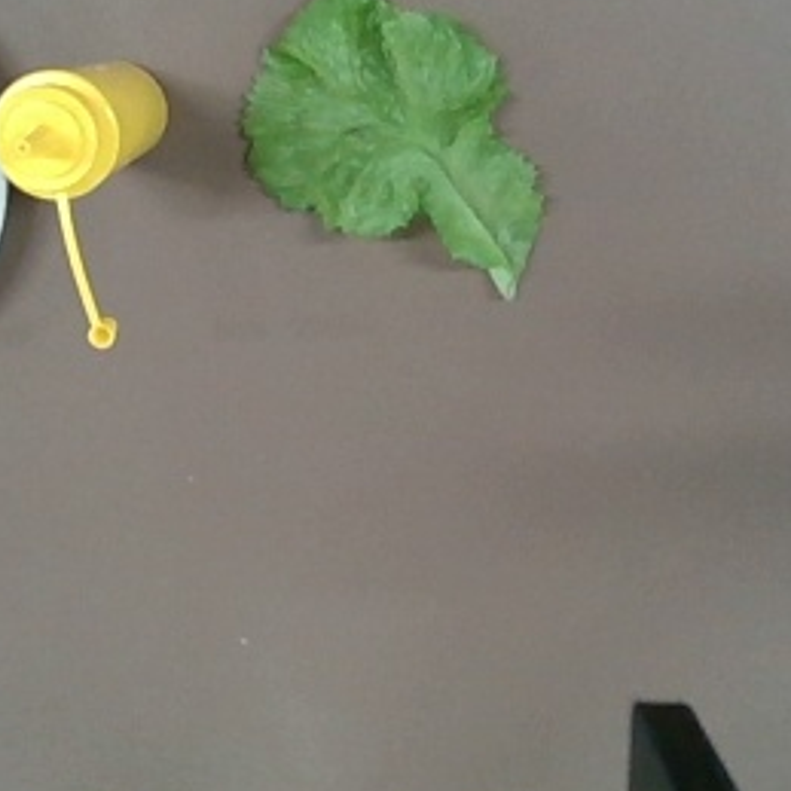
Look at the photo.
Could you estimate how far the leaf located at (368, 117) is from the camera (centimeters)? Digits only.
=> 56.1
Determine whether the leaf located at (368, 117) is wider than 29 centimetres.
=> nope
